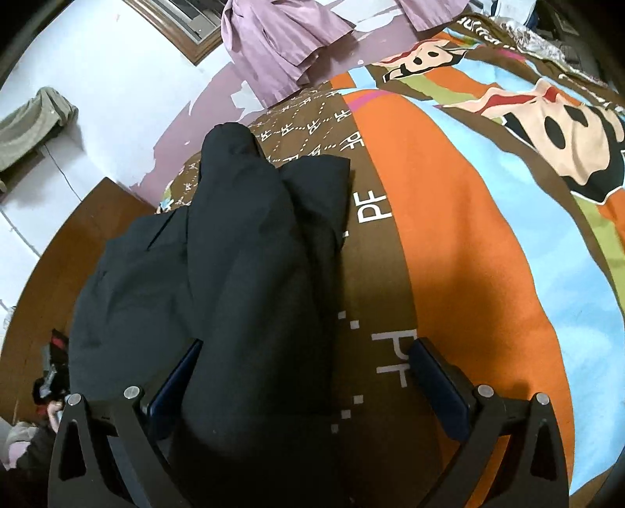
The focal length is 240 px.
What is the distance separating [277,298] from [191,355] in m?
0.046

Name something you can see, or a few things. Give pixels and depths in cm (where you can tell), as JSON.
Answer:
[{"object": "bedspread", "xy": [469, 235], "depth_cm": 10.7}, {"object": "wooden headboard", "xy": [78, 254]}, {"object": "garment", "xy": [234, 274]}]

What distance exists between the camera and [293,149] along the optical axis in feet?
1.118

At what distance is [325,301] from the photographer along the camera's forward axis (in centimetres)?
12.7

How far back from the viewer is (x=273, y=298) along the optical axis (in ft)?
0.301

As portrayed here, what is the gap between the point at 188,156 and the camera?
1042 millimetres

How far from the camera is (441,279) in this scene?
10.7 centimetres

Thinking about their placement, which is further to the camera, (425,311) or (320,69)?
(320,69)

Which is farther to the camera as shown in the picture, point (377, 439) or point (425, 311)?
point (425, 311)

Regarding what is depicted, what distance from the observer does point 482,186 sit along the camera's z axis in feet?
0.382

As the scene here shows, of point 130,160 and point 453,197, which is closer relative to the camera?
point 453,197

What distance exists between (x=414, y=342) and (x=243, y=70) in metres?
1.103

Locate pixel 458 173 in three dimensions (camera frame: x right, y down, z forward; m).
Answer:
(0.100, -0.066, 0.129)

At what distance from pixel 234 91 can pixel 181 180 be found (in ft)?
1.550

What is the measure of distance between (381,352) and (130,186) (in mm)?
1633

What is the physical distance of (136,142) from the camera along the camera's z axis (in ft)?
3.010

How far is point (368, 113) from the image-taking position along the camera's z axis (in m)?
0.230

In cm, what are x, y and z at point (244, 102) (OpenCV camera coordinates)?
(-28.9, -75.4, 85.2)
